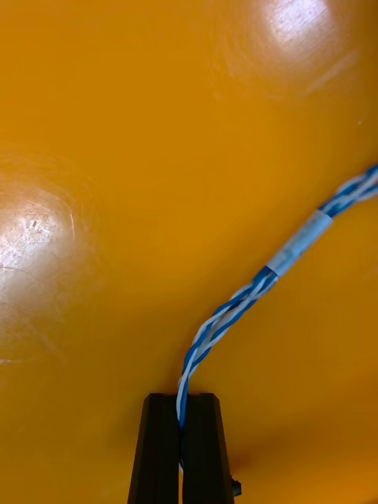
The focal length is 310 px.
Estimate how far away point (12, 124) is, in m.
0.083
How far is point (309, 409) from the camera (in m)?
0.102
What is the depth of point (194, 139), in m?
0.083
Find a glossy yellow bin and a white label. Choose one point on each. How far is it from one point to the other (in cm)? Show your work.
Glossy yellow bin: at (131, 177), depth: about 8.6 cm
White label: at (318, 223), depth: about 8.7 cm
Offset across the image: about 5.4 cm
Depth offset = 8.7 - 8.6 = 0.1 cm
Distance = sqrt(offset across the image^2 + depth offset^2) = sqrt(5.4^2 + 0.1^2) = 5.4 cm
